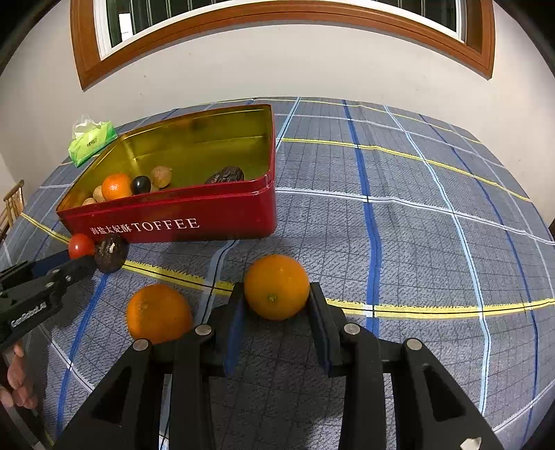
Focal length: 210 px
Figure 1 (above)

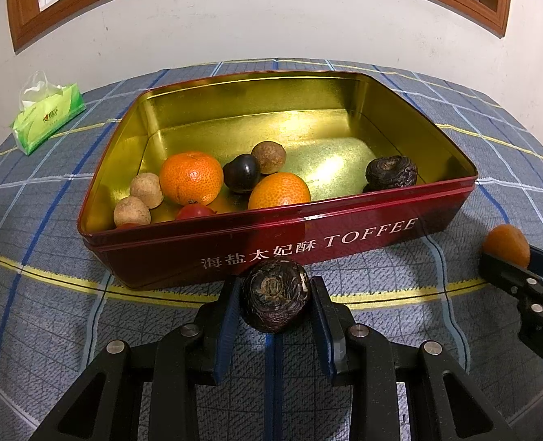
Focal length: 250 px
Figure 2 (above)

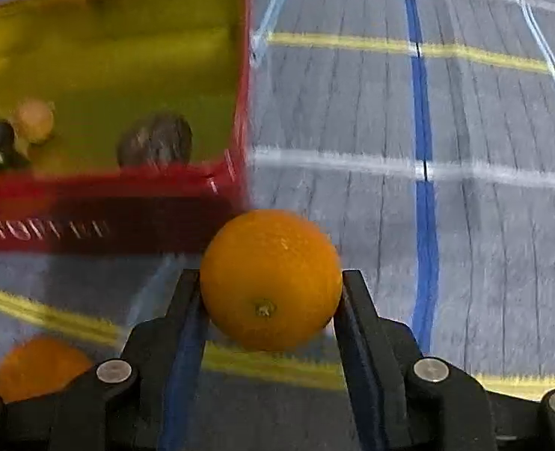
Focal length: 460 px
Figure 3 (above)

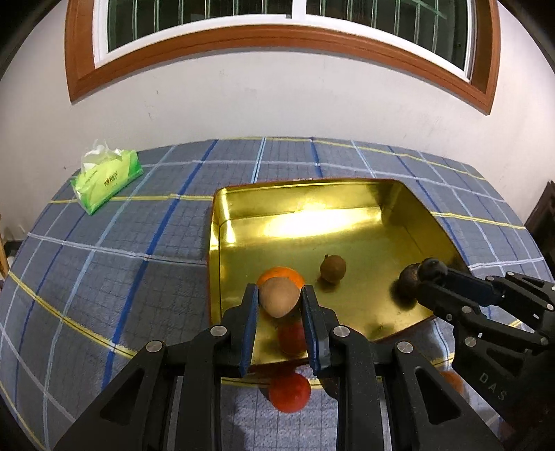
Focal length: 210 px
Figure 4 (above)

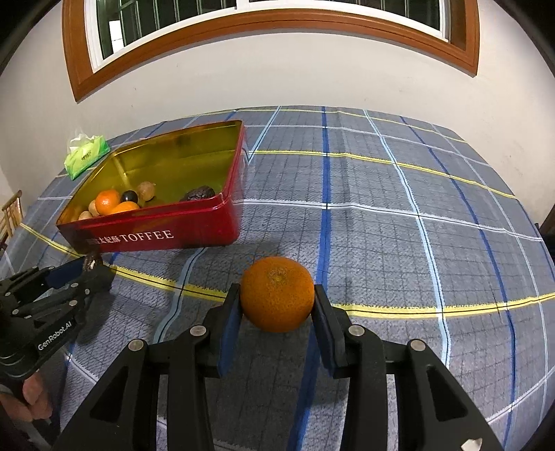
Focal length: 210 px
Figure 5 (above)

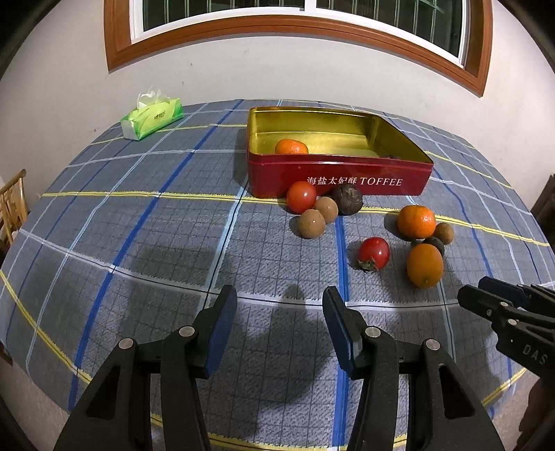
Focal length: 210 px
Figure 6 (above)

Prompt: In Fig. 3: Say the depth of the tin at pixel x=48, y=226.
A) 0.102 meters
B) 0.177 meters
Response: B) 0.177 meters

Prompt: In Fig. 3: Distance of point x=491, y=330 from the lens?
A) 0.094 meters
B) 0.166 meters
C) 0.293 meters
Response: B) 0.166 meters

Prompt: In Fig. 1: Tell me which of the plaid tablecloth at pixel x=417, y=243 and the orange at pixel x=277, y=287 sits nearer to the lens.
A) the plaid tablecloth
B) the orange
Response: B) the orange

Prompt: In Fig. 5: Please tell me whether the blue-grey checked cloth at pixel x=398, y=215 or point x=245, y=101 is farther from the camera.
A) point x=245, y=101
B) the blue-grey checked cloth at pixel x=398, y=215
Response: A) point x=245, y=101

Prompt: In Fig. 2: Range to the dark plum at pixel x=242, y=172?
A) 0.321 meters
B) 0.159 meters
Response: B) 0.159 meters

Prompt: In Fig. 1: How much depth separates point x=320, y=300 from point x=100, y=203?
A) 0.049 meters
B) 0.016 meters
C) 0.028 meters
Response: C) 0.028 meters

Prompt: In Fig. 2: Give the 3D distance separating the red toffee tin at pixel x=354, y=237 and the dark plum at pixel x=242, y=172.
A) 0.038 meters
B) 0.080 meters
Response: B) 0.080 meters

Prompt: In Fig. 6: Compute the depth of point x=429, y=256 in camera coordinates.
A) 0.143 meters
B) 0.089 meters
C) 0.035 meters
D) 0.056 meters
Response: A) 0.143 meters

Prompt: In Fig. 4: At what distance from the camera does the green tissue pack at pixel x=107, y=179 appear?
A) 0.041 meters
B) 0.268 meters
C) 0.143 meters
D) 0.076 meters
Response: B) 0.268 meters

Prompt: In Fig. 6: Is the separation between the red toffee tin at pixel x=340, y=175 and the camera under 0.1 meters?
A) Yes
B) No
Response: B) No

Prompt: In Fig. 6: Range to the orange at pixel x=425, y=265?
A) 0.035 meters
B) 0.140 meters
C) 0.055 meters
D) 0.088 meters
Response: B) 0.140 meters

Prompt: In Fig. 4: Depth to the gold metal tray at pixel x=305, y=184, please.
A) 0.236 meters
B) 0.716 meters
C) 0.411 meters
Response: A) 0.236 meters

